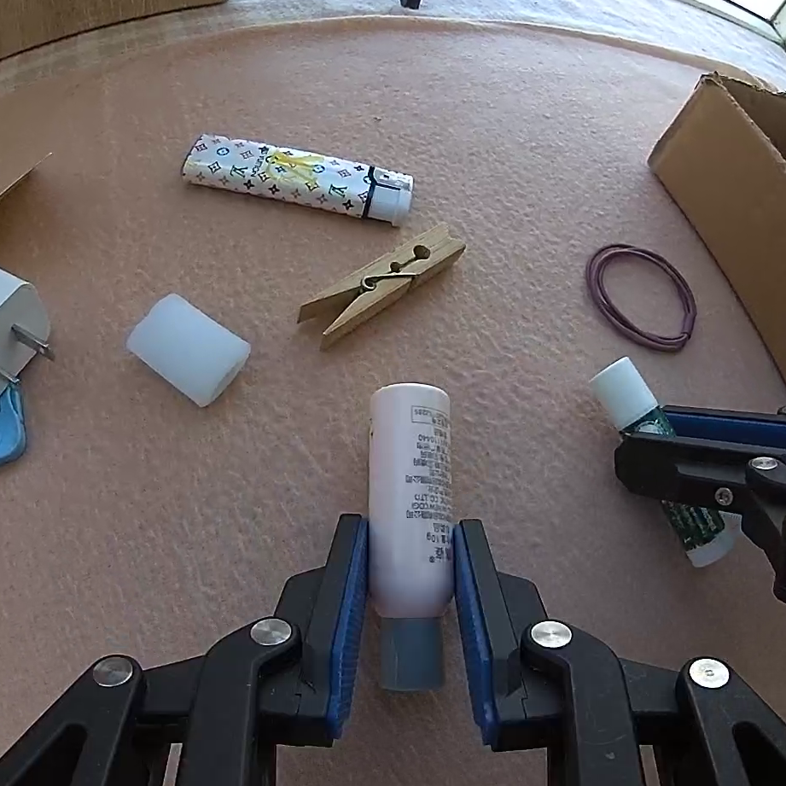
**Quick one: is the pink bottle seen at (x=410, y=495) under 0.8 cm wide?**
Nope

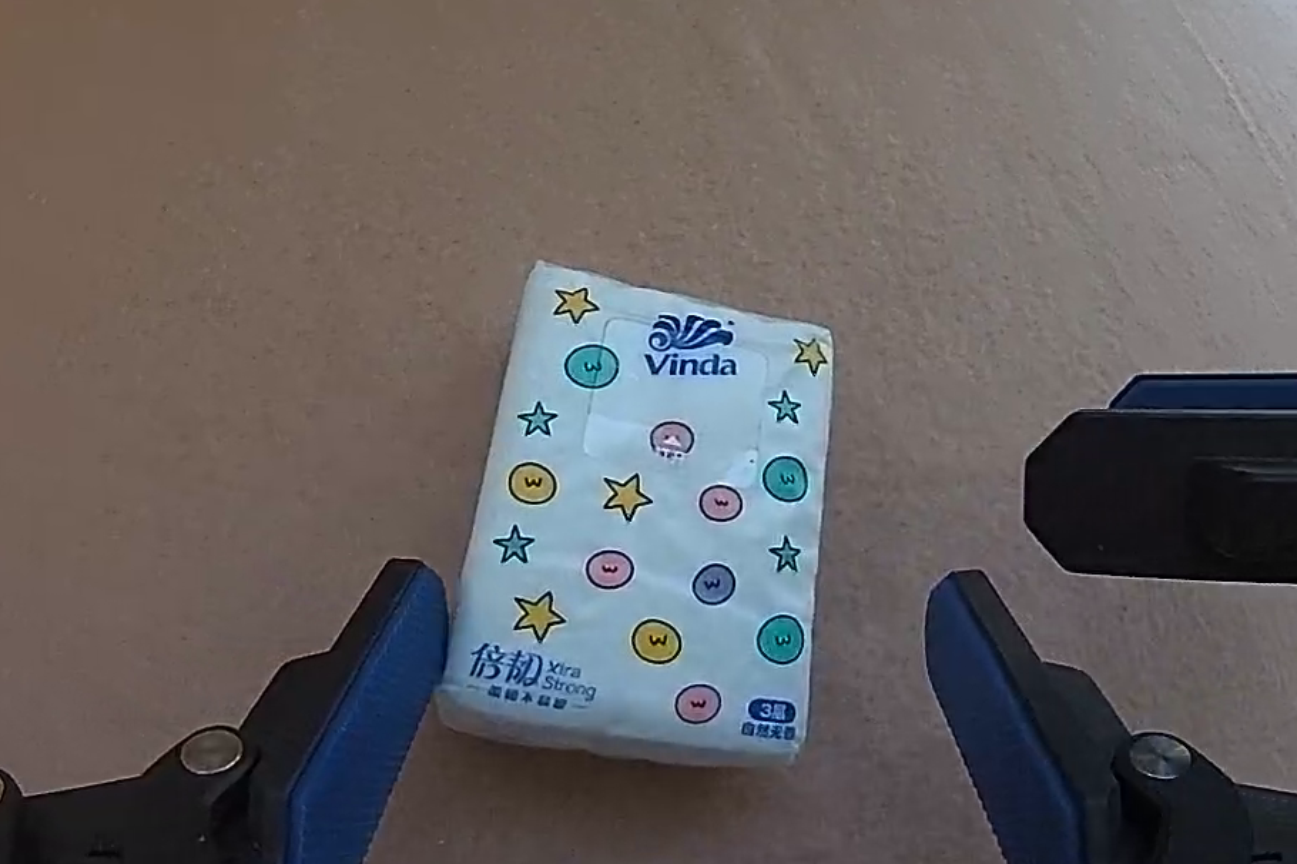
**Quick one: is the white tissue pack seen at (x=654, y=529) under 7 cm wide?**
Yep

